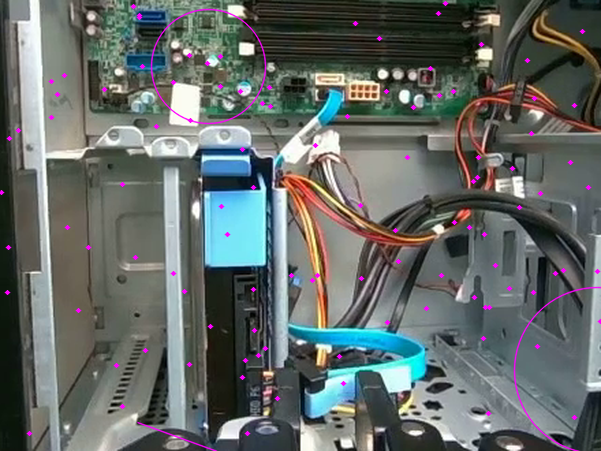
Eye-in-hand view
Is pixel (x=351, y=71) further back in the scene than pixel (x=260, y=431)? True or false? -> True.
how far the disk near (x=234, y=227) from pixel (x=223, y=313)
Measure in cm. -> Roughly 3.2 cm.
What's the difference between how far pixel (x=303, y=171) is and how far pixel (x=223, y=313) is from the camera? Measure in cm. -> Pixel (x=303, y=171) is 14.0 cm farther back.
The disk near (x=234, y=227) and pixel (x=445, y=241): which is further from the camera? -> It's pixel (x=445, y=241).
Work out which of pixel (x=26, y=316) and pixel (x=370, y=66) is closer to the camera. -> Pixel (x=26, y=316), it seems.
